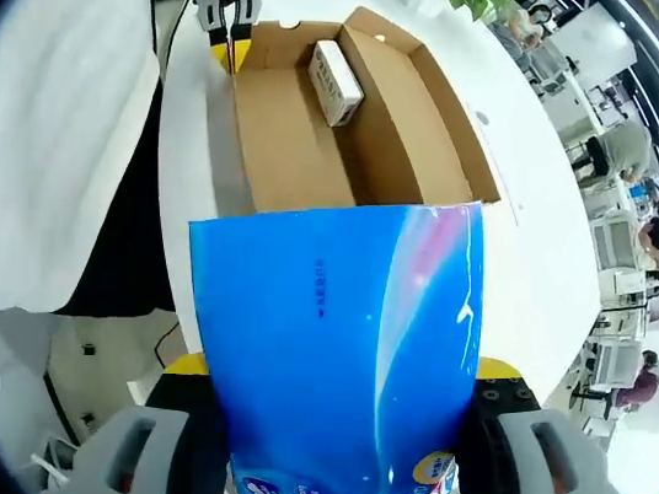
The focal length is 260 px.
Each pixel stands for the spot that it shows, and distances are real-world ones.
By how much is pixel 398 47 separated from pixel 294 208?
322 millimetres

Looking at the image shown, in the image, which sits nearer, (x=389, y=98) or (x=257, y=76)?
(x=389, y=98)

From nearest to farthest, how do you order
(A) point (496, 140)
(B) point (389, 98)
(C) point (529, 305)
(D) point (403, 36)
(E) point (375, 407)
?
1. (E) point (375, 407)
2. (B) point (389, 98)
3. (D) point (403, 36)
4. (C) point (529, 305)
5. (A) point (496, 140)

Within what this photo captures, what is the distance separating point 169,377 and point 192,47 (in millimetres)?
455

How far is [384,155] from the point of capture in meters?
0.266

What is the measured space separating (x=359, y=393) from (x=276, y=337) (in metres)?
0.027

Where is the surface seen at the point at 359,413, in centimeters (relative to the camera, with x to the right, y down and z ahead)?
(0.8, 4.6, 6.1)

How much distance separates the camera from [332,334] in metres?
0.064

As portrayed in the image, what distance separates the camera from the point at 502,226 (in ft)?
1.280

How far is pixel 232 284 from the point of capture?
69mm

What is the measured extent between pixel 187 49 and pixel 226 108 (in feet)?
0.546

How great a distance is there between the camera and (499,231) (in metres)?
0.385

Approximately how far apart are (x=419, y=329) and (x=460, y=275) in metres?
0.018

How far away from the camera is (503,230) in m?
0.389

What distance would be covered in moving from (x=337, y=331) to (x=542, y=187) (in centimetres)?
70.4

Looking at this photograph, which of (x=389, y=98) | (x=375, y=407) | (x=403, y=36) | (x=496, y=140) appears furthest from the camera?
(x=496, y=140)

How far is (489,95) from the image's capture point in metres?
0.485

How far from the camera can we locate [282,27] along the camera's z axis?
0.778 ft

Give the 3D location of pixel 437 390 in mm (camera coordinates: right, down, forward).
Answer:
(30, 41, 61)

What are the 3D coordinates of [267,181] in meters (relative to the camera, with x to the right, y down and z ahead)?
(-0.070, -0.074, 0.279)

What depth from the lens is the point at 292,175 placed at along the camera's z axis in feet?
0.948

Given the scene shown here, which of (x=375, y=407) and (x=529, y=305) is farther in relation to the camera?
(x=529, y=305)

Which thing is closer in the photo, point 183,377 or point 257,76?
point 183,377
